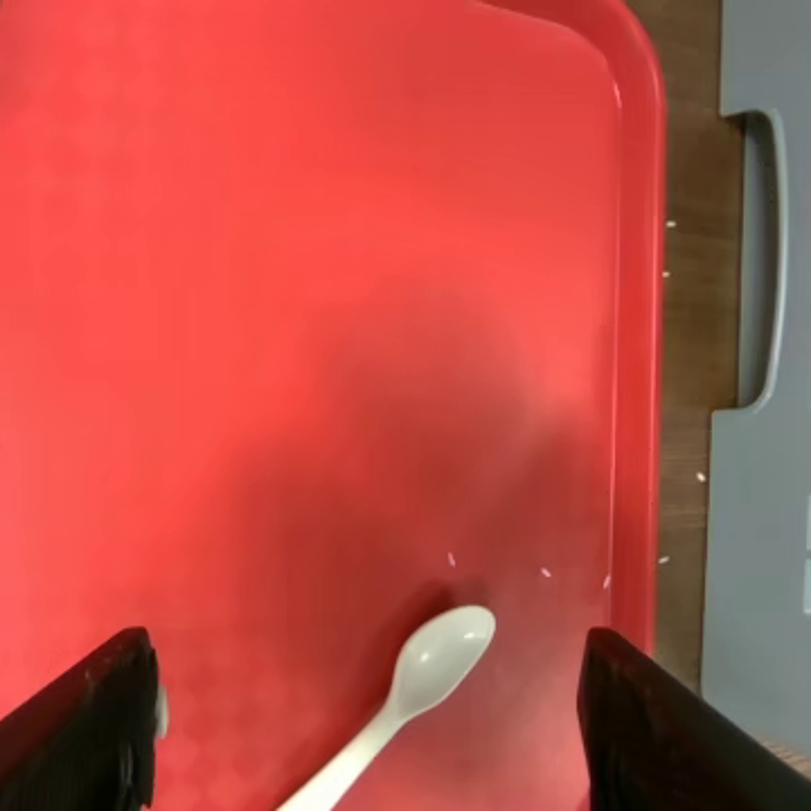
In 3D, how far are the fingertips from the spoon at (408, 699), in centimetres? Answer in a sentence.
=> The gap from the gripper tips to the spoon at (408, 699) is around 21.8 cm.
